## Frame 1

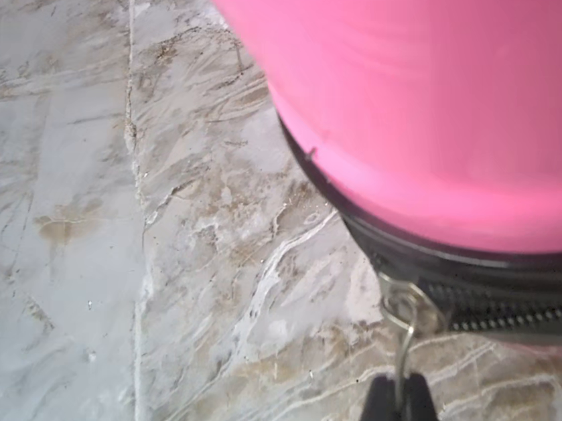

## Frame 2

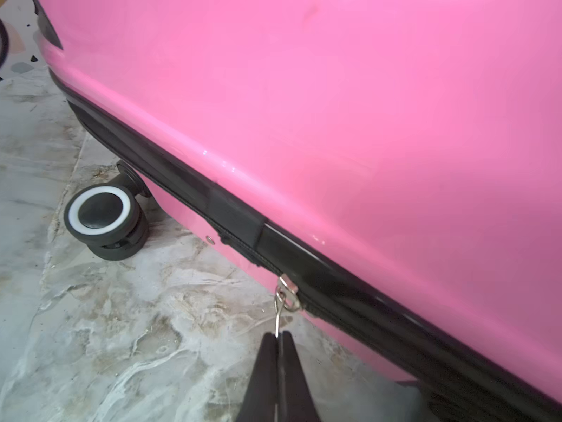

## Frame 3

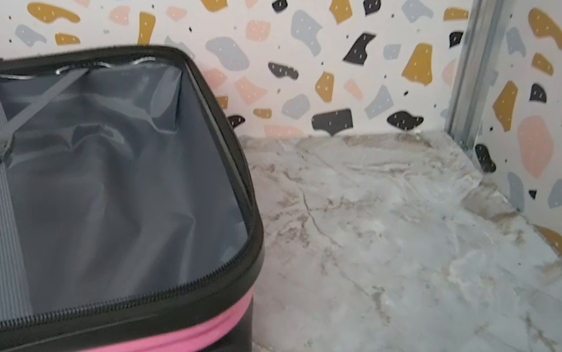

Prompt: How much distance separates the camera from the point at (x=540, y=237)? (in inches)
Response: Maybe 16.3 in.

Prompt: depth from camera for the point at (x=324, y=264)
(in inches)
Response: Depth: 14.8 in.

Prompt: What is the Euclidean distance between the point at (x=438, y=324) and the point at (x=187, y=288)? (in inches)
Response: My estimate is 8.4 in.

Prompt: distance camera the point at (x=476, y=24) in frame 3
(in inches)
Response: Somewhere near 20.8 in.

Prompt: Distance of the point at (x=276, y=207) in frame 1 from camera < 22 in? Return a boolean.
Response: True

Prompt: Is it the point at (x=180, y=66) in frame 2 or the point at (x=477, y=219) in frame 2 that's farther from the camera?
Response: The point at (x=180, y=66) in frame 2, I'd say.

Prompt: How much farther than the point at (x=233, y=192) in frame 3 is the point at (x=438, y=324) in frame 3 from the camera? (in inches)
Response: Approximately 2.3 in.

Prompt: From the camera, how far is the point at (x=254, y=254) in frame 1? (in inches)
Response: It's 10.6 in away.

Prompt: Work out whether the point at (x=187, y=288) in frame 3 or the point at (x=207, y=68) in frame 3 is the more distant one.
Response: The point at (x=207, y=68) in frame 3 is the farther one.

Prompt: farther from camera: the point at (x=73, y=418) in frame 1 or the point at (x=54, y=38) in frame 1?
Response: the point at (x=54, y=38) in frame 1

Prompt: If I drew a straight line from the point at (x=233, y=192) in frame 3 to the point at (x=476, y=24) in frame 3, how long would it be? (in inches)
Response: The distance is about 15.9 in.

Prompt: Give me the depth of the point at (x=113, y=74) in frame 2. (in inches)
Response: That's 4.0 in.

